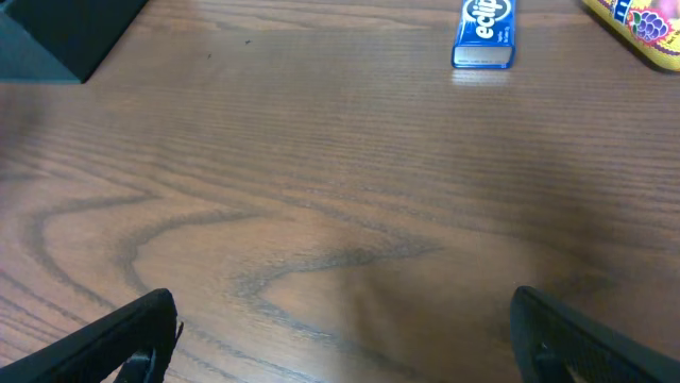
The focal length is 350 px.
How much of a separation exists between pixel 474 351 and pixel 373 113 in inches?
6.18

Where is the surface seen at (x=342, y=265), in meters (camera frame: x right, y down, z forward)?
(0.003, 0.042, 0.192)

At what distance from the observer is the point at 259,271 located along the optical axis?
7.90 inches

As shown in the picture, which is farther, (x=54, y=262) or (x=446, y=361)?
(x=54, y=262)

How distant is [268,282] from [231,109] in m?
0.147

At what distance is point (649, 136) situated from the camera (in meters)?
0.190

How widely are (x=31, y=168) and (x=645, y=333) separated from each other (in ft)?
1.399

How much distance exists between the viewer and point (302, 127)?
248 millimetres

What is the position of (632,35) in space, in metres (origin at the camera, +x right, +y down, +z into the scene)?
(0.181, -0.095, 0.210)

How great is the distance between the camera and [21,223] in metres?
0.261

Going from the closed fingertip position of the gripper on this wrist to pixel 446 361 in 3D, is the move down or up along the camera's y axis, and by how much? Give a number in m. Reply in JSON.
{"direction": "down", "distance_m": 0.045}

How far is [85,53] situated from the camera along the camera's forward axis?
0.332 m

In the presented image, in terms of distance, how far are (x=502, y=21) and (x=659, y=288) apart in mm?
175

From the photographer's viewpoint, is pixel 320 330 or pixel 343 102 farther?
pixel 343 102

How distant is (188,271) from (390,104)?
6.76 inches

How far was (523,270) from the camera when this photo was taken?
0.171 m

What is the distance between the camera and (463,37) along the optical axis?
230 mm

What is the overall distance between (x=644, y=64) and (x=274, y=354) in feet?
0.919

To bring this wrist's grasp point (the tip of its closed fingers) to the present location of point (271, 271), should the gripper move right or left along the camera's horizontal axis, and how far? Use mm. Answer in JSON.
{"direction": "left", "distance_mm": 38}

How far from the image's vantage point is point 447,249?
18.4 cm

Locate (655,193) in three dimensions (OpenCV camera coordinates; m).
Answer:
(0.164, 0.002, 0.175)

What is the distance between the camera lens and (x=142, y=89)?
0.310 m

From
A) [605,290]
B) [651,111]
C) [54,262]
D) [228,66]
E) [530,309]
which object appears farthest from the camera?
[228,66]

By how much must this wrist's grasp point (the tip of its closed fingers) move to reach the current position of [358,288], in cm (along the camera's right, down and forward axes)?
(1.2, 1.8, 8.9)

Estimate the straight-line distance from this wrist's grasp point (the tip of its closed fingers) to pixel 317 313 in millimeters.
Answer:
93

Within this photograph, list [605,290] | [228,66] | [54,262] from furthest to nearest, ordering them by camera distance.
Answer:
1. [228,66]
2. [54,262]
3. [605,290]
